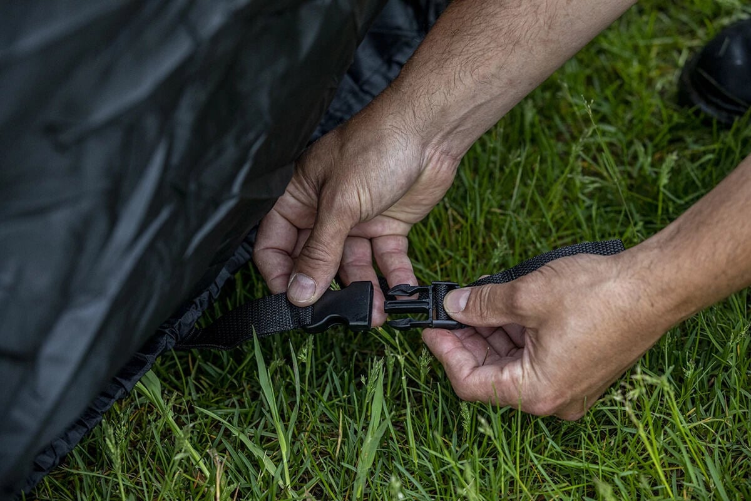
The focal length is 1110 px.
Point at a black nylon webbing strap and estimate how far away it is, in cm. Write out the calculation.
Pixel: (360, 304)
Edge pixels: (176, 346), (621, 249)
Span in pixels = √((621 - 176)² + (346 - 249)²) = 455 px
True span ≈ 21.3 cm
Depth = focal length · true span / span in pixels = 1110 · 21.3 / 455 = 52.0 cm
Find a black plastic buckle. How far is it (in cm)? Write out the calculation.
Pixel: (421, 305)
Edge pixels: (383, 305), (462, 325)
Span in pixels = √((462 - 383)² + (325 - 305)²) = 81 px
True span ≈ 3.8 cm
Depth = focal length · true span / span in pixels = 1110 · 3.8 / 81 = 52.1 cm
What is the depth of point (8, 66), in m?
0.403
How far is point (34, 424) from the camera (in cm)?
41.5
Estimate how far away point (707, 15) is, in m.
0.732
